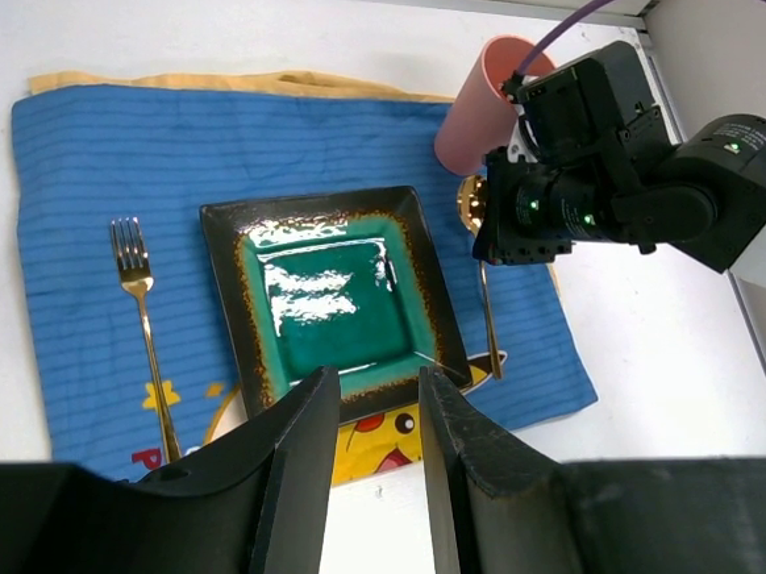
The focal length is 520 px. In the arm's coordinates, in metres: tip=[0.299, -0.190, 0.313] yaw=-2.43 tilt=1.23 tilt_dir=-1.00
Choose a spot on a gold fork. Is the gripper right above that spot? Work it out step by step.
Gold fork: pixel (142, 325)
Spot straight below the gripper: (254, 445)
Gap right in the picture ≈ -0.094 m
Gap up in the picture ≈ 0.089 m
Picture right, in the arm's axes = (cos(yaw), sin(yaw)) = (cos(-2.43), sin(-2.43)) = (-0.757, -0.653)
Picture up, in the arm's axes = (-sin(yaw), cos(yaw)) = (0.653, -0.757)
Move = gap right × picture right + gap up × picture up = -0.094 × (-0.757, -0.653) + 0.089 × (0.653, -0.757) = (0.129, -0.006) m
Goal = tip + move = (0.299, -0.190) + (0.129, -0.006) = (0.428, -0.196) m
Length of the move = √(0.129² + (-0.006)²) = 0.129 m
Lined up (within 0.02 m)? 0.129 ≥ 0.02, so no
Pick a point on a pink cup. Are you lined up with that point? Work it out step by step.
Pink cup: pixel (478, 108)
Spot straight below the gripper: (254, 445)
Gap right in the picture ≈ 0.162 m
Gap up in the picture ≈ 0.292 m
Picture right, in the arm's axes = (cos(yaw), sin(yaw)) = (cos(-2.43), sin(-2.43)) = (-0.757, -0.653)
Picture up, in the arm's axes = (-sin(yaw), cos(yaw)) = (0.653, -0.757)
Move = gap right × picture right + gap up × picture up = 0.162 × (-0.757, -0.653) + 0.292 × (0.653, -0.757) = (0.068, -0.327) m
Goal = tip + move = (0.299, -0.190) + (0.068, -0.327) = (0.367, -0.517) m
Length of the move = √(0.068² + (-0.327)²) = 0.334 m
Lined up (within 0.02 m)? 0.334 ≥ 0.02, so no
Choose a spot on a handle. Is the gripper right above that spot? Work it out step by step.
Handle: pixel (490, 325)
Spot straight below the gripper: (254, 445)
Gap right in the picture ≈ 0.223 m
Gap up in the picture ≈ 0.123 m
Picture right, in the arm's axes = (cos(yaw), sin(yaw)) = (cos(-2.43), sin(-2.43)) = (-0.757, -0.653)
Picture up, in the arm's axes = (-sin(yaw), cos(yaw)) = (0.653, -0.757)
Move = gap right × picture right + gap up × picture up = 0.223 × (-0.757, -0.653) + 0.123 × (0.653, -0.757) = (-0.088, -0.239) m
Goal = tip + move = (0.299, -0.190) + (-0.088, -0.239) = (0.211, -0.429) m
Length of the move = √((-0.088)² + (-0.239)²) = 0.255 m
Lined up (within 0.02 m)? 0.255 ≥ 0.02, so no
